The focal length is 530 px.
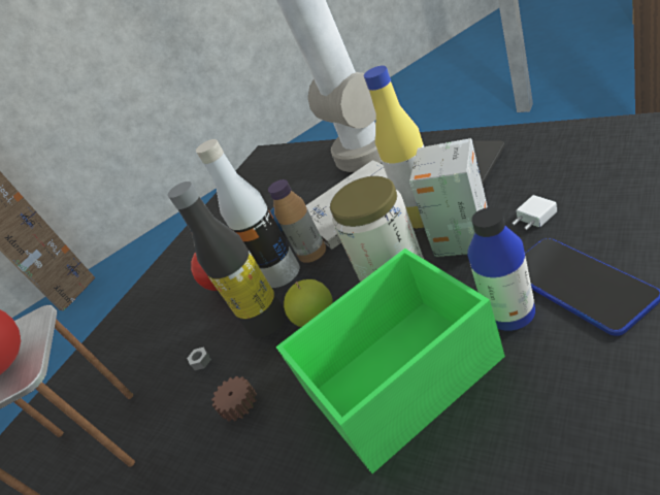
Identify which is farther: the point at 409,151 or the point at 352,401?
the point at 409,151

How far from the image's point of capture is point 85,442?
0.688 metres

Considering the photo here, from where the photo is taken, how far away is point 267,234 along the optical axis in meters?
0.731

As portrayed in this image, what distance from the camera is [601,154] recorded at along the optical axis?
2.426ft

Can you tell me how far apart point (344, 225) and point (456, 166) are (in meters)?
0.149

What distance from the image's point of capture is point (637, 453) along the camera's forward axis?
44.0 cm

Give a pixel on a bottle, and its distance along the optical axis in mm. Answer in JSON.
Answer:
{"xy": [500, 269], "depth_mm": 520}

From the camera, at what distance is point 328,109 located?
0.889 metres

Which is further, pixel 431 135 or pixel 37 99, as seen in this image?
pixel 37 99

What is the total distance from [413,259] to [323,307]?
139mm

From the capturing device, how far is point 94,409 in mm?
729

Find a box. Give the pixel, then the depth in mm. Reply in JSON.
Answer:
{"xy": [448, 194], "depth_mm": 631}

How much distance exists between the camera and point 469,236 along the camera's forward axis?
0.667 m

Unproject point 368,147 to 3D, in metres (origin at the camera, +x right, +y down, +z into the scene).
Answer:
(0.068, -0.174, 0.923)

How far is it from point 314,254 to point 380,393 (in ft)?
1.145

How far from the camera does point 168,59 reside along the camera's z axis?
2.647m

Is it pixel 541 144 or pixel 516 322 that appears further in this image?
pixel 541 144

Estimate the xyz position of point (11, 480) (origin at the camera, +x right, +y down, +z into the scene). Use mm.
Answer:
(-351, 257, 586)

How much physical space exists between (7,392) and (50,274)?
7.508 ft
